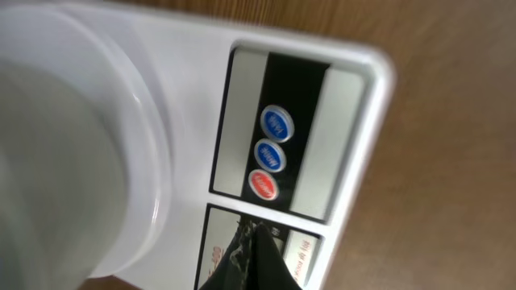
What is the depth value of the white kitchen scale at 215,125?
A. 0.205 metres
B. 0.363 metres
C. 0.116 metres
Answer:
C
